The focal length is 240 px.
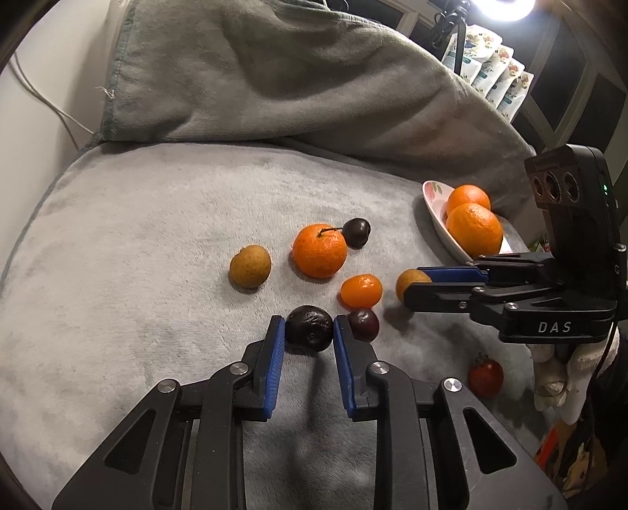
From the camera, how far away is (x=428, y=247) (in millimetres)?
237

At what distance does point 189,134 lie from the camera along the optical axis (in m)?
0.214

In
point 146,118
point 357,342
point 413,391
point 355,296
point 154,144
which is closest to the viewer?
point 413,391

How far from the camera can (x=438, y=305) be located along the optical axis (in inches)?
5.04

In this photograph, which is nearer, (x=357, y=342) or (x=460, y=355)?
(x=357, y=342)

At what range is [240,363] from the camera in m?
0.081

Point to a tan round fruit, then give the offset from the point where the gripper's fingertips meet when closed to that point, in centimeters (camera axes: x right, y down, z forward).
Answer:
[250, 266], offset (-3.3, -3.2, 0.3)

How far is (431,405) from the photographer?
62 mm

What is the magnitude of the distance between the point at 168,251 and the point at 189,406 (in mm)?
110

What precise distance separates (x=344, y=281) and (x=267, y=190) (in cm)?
10.7

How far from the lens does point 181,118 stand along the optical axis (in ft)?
0.662

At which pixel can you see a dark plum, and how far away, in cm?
(362, 323), 13.6 cm

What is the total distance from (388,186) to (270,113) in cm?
17.2

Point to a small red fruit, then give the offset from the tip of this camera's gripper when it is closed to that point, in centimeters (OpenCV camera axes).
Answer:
(486, 377), offset (13.0, 5.1, -0.4)

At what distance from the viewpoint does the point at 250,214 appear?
18.4 centimetres

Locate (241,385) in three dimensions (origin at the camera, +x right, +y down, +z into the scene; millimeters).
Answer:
(-23, 42, 72)

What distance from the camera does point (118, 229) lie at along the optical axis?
13.4 cm

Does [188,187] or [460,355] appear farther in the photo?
[188,187]

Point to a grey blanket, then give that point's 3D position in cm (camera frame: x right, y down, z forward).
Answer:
[137,243], at (-11.7, -1.2, 13.4)

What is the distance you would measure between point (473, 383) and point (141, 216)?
28.0cm

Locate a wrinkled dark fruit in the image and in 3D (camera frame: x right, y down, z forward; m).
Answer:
(308, 327), at (0.000, 0.033, 0.117)

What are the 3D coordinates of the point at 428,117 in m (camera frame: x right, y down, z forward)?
(0.160, -0.193, 0.253)

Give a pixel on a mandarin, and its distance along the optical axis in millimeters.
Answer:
[320,250], 151 millimeters
